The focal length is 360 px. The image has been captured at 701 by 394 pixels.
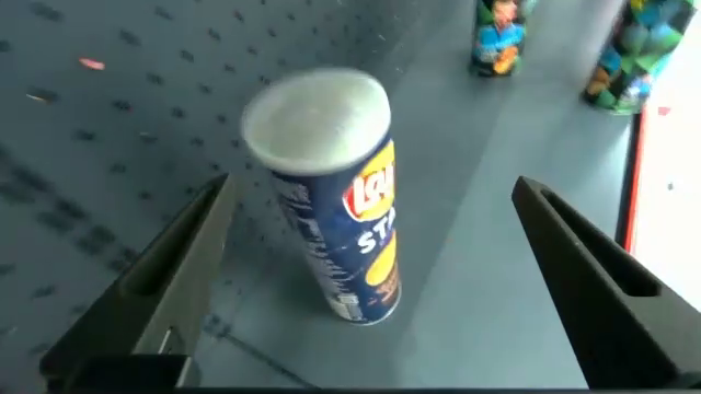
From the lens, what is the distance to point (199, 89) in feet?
0.778

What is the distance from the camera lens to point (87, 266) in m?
0.202

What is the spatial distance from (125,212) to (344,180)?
14.0cm

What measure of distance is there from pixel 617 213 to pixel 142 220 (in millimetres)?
403

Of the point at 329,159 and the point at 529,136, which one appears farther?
the point at 529,136

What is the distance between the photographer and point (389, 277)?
0.872ft

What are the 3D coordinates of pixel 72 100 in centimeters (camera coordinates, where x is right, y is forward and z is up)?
(-13.9, 17.7, 5.2)

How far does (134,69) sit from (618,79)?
0.460 meters

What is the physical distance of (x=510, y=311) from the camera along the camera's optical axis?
0.307m

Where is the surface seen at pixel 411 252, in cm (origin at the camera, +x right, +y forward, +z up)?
(5.9, 36.1, -4.8)

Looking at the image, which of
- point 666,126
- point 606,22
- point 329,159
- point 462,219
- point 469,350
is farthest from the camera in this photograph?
point 606,22

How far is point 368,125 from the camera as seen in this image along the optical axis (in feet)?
0.557

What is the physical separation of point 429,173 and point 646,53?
0.798 feet

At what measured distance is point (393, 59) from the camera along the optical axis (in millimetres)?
494

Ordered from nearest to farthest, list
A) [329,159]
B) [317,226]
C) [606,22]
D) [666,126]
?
[329,159] → [317,226] → [666,126] → [606,22]

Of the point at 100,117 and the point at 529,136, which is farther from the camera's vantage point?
the point at 529,136

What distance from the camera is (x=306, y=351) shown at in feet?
1.041

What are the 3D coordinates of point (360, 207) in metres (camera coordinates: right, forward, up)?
(0.004, 0.187, -0.002)

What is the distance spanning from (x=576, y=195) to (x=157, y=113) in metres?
0.381

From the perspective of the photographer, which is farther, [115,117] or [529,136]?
[529,136]

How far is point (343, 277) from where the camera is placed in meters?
0.234

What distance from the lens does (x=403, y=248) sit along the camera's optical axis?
0.365 m

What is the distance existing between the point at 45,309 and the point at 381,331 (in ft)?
0.768
